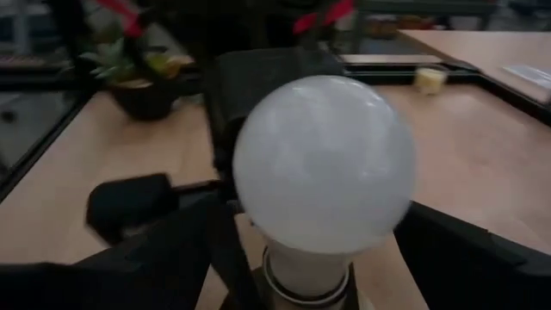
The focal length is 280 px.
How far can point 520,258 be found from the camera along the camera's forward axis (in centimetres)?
6.0

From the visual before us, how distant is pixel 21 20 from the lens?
1568mm

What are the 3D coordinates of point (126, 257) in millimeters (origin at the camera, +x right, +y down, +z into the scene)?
(-33, 22, 60)

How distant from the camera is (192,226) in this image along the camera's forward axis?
0.267 feet

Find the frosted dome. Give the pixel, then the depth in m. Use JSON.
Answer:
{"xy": [323, 162], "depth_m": 0.073}

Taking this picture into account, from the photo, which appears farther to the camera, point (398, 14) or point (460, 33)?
point (398, 14)

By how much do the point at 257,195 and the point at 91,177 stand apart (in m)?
0.29

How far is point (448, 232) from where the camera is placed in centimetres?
7.5

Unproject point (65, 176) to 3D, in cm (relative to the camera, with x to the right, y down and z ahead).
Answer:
(-22.5, 2.0, 29.3)

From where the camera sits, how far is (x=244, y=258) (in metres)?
0.14

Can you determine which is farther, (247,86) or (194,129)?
(194,129)

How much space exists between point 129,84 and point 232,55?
0.28 meters

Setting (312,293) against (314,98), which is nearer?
(314,98)

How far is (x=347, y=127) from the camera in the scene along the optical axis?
7.6 cm

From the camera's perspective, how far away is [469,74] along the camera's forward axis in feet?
1.82

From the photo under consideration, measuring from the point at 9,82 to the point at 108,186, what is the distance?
461 millimetres

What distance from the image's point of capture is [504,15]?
2904 mm

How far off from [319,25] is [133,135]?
0.930ft
